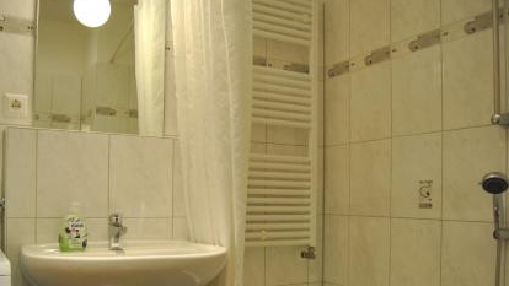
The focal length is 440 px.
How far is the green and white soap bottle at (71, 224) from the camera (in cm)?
146.3
